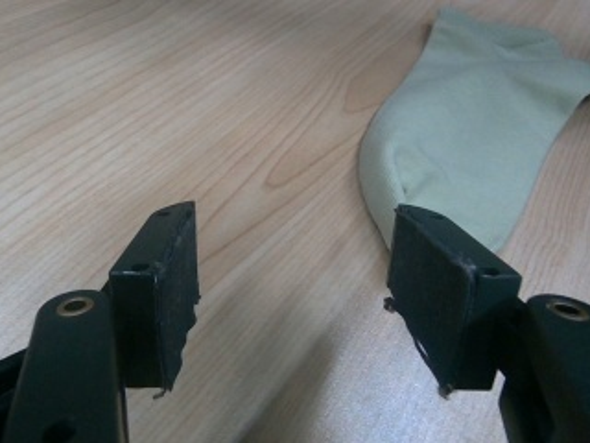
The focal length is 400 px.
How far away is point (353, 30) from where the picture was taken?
223 mm

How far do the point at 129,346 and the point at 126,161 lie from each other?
92 millimetres

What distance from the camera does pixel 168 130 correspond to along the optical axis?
155 millimetres

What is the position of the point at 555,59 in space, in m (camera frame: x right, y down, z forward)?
(0.137, -0.085, 0.223)

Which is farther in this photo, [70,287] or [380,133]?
[380,133]

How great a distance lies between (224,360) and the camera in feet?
0.365

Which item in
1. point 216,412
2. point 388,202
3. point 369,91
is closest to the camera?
point 216,412

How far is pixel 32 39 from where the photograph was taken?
0.549 feet

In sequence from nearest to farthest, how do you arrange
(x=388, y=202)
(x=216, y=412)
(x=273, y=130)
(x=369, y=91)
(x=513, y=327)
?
(x=513, y=327)
(x=216, y=412)
(x=388, y=202)
(x=273, y=130)
(x=369, y=91)

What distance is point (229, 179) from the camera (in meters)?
0.147

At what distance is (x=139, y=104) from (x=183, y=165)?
0.123 ft

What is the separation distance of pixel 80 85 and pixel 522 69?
212mm

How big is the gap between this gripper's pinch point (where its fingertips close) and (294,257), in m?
0.022

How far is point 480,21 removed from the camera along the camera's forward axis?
9.32 inches

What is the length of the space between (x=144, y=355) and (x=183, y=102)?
12.3 centimetres

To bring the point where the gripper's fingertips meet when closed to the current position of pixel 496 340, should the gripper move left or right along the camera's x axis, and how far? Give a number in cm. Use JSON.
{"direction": "right", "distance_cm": 3.7}

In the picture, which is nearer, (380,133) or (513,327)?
(513,327)

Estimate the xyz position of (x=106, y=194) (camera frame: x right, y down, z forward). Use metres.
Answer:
(-0.065, -0.009, 0.133)

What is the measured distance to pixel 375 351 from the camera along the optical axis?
0.404ft

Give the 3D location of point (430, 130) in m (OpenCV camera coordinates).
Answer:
(0.055, -0.037, 0.170)

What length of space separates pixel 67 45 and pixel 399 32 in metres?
0.174

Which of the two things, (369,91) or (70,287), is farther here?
(369,91)

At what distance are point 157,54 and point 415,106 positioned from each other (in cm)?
11.7

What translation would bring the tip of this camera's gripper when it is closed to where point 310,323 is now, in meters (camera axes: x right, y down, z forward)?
(0.006, 0.024, 0.009)

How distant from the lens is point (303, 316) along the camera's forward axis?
0.407 ft

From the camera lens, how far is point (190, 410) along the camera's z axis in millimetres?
103

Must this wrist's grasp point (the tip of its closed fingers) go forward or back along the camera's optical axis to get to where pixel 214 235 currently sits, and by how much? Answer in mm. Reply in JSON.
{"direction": "forward", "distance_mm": 19}
